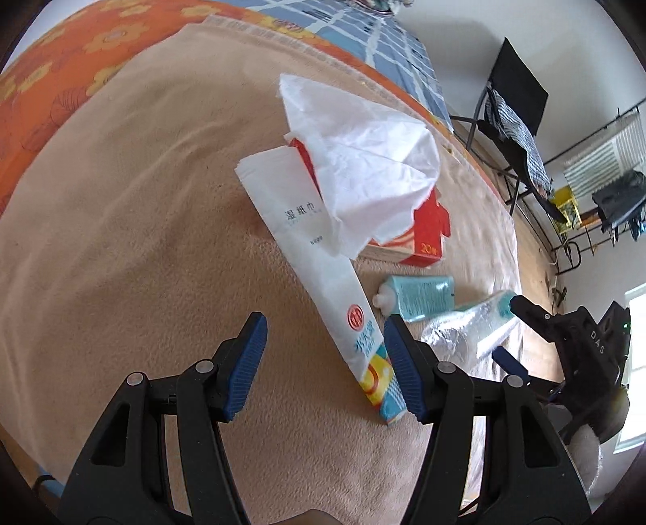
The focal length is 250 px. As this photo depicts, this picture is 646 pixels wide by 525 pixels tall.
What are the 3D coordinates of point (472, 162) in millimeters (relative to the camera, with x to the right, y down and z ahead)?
(328, -204, 450)

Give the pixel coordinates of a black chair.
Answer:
(513, 105)

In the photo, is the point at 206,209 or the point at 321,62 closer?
the point at 206,209

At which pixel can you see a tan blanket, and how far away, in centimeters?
[121, 250], 10.7 centimeters

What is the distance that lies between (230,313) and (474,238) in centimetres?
29.6

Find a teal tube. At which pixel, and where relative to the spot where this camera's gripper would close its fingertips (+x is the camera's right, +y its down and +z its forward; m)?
(420, 297), offset (0.079, 0.000, 0.060)

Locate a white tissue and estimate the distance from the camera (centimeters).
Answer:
(363, 162), 12.9 centimeters

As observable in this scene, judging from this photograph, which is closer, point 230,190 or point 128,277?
point 128,277

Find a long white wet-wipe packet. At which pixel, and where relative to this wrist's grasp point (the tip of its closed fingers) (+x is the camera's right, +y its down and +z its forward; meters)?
(319,279), offset (-0.002, -0.023, -0.008)

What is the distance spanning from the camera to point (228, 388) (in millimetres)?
69

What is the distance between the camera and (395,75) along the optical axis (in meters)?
0.448

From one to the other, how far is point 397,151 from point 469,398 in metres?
0.146

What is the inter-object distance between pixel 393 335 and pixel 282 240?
6.7 centimetres

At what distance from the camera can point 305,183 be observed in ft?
0.425

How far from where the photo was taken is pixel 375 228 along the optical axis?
5.50 inches

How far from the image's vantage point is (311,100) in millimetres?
123

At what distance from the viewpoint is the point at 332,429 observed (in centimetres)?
13.3

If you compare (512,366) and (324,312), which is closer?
(324,312)

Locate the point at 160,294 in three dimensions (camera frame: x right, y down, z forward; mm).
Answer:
(-89, 22, 113)

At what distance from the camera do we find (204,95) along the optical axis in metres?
0.160

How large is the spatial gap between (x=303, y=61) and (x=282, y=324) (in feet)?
0.931

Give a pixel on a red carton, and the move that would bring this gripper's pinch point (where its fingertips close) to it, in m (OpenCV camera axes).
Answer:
(424, 230), offset (0.081, -0.054, 0.058)

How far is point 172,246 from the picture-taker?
4.86 inches
